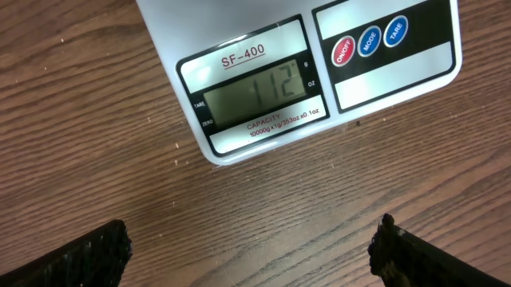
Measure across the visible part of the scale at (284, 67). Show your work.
Real span ~ 15.2 cm
Endpoints: (171, 82), (449, 82)
Span in pixels = 449 - 171 = 278 px
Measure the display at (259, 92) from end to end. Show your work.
Real span ~ 5.1 cm
Endpoints: (211, 111), (301, 77)
Span in pixels = sqrt((301 - 211)**2 + (111 - 77)**2) = 96 px
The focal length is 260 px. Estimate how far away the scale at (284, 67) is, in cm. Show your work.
Distance from the camera = focal length * real span / span in pixels = 260 * 15.2 / 278 = 14.2 cm
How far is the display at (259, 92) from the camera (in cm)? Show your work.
Distance from the camera = focal length * real span / span in pixels = 260 * 5.1 / 96 = 13.8 cm
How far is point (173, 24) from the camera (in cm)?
12.6
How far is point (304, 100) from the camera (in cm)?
14.1
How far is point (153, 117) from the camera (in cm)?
15.7
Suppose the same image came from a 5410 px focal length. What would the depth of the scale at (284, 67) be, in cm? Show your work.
Distance from the camera = focal length * real span / span in pixels = 5410 * 15.2 / 278 = 295.8 cm
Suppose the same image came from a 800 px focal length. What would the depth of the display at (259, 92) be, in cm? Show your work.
Distance from the camera = focal length * real span / span in pixels = 800 * 5.1 / 96 = 42.5 cm
